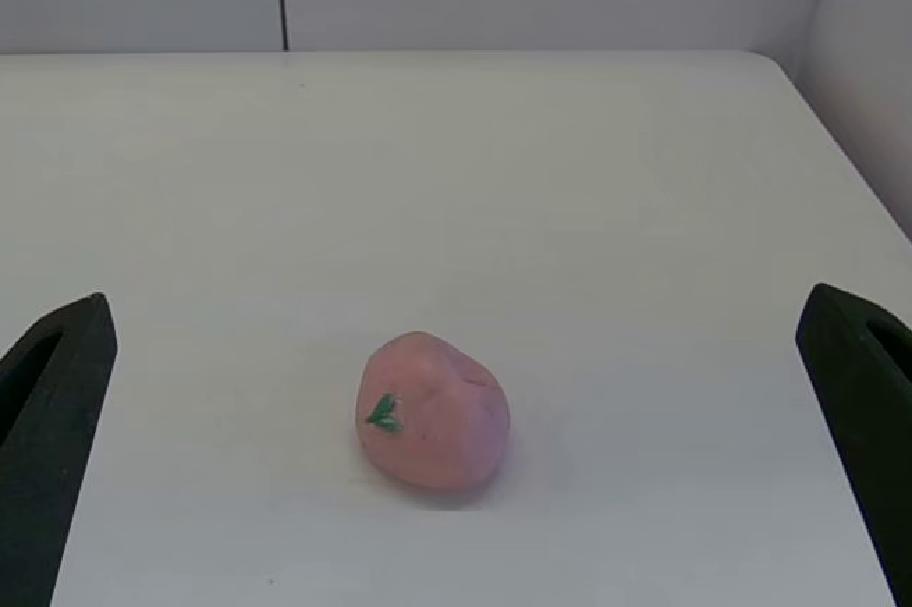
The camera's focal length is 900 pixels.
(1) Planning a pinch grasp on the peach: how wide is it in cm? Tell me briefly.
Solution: 5.7 cm, roughly.
